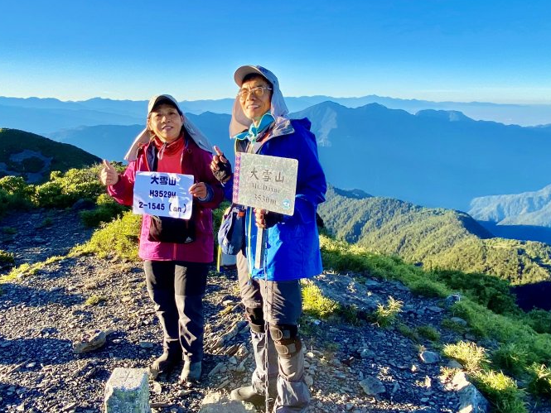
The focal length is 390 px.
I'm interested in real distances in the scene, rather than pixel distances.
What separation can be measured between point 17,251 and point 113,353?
7.88m

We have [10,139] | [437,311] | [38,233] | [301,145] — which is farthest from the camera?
[10,139]

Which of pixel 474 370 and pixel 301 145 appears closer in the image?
pixel 301 145

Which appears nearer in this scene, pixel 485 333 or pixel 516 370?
pixel 516 370

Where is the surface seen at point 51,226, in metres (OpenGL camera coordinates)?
(-8.18, -0.73, -13.32)

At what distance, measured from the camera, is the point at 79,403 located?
14.5 ft

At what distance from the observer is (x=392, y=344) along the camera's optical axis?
6422 millimetres

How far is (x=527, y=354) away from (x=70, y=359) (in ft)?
22.9

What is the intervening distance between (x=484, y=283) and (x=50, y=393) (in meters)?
14.5

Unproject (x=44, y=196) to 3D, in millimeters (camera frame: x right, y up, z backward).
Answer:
(-9985, 427, -15652)

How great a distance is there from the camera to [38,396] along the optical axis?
451 cm

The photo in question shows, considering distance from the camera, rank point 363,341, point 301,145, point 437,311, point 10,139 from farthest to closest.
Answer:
point 10,139 > point 437,311 > point 363,341 > point 301,145

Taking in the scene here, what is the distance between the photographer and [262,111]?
372cm

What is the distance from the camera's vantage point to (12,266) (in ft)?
31.5

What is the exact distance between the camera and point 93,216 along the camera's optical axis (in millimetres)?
12758

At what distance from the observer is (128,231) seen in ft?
32.3

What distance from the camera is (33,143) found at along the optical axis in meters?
63.5

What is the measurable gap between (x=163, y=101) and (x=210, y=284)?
480 cm

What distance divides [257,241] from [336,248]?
24.3 ft

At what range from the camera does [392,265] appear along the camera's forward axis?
10.9 metres

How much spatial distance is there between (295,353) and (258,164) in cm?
182

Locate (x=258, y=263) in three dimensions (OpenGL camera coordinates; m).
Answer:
(-0.17, -0.53, -3.65)
